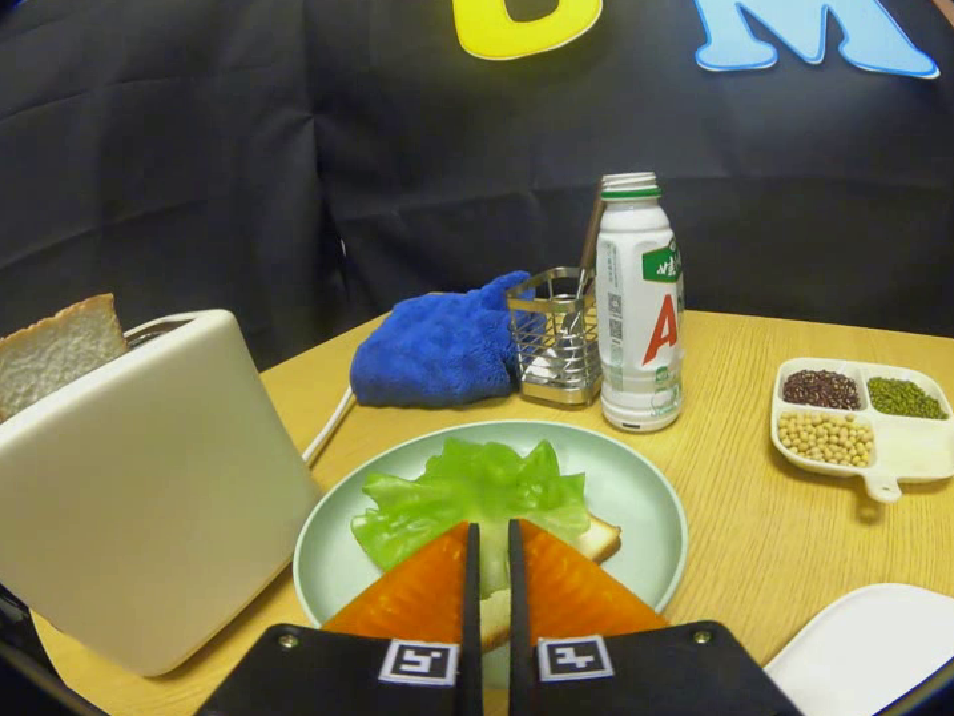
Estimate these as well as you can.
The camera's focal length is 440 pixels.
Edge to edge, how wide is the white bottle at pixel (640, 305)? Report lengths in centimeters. 5.3 centimeters
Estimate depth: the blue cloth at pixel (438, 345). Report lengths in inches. 14.6 inches
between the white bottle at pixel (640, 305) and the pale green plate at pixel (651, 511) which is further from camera the white bottle
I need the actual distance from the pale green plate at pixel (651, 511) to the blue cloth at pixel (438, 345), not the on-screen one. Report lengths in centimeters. 23.8 centimeters
